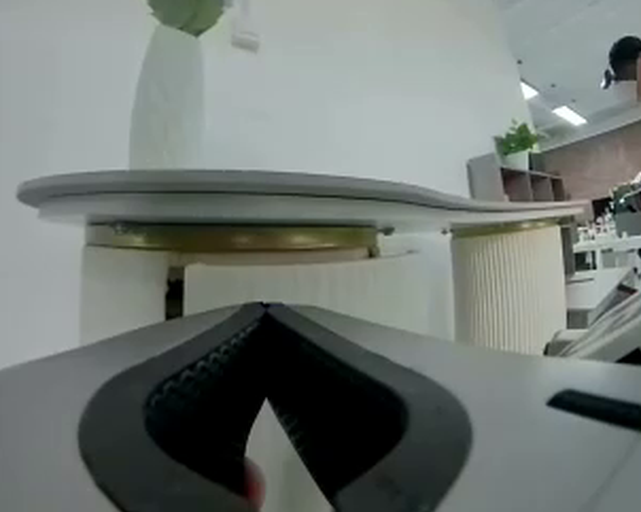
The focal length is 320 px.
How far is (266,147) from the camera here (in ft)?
2.74

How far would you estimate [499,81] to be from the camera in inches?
65.77

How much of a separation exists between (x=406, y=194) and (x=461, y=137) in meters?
1.33

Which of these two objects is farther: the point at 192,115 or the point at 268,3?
the point at 268,3

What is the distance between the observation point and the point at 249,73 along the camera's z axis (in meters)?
0.80

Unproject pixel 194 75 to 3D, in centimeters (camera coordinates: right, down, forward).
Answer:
(-12.5, -17.5, 26.4)

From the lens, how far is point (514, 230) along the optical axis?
27.96 inches

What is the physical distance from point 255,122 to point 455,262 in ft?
2.16

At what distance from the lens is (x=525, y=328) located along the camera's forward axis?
0.78m

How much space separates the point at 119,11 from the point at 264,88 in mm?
482

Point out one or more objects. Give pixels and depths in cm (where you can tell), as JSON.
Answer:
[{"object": "dark cap", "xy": [629, 56]}, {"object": "white vase", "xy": [168, 98], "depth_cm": 24.7}]

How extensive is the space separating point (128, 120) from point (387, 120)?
87.7 centimetres

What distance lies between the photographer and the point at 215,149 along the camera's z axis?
0.76 meters

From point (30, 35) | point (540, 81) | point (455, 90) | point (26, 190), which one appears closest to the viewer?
point (26, 190)

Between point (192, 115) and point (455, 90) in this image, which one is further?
point (455, 90)

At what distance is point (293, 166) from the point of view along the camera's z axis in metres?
0.89

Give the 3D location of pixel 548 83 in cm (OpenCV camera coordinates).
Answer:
(343.6, -217.6, 378.8)

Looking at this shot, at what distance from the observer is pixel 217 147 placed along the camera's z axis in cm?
76.0
